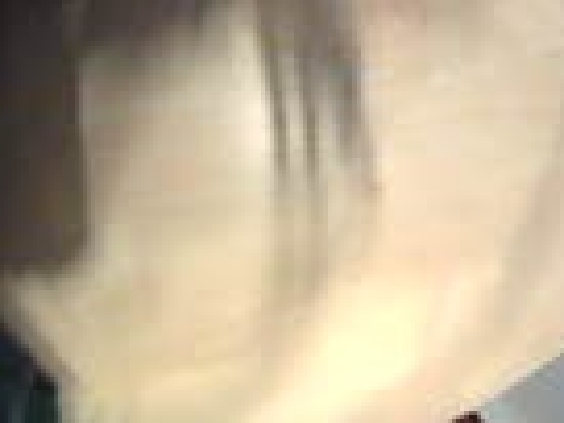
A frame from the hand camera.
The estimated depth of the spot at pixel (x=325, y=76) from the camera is 2.6 in.
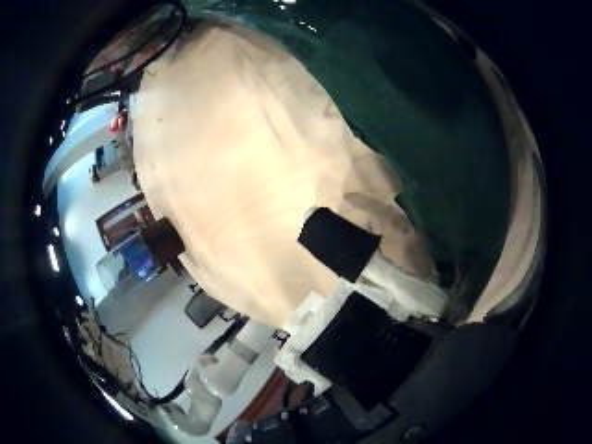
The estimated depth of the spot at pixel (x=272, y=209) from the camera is 3.9 in.
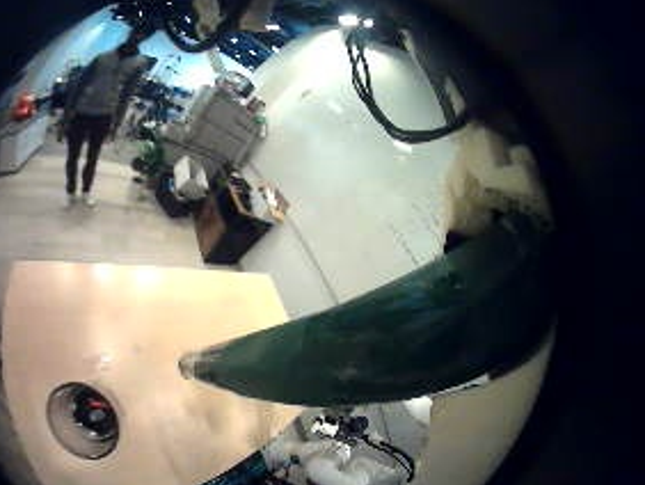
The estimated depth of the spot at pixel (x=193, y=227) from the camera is 63.4 in.
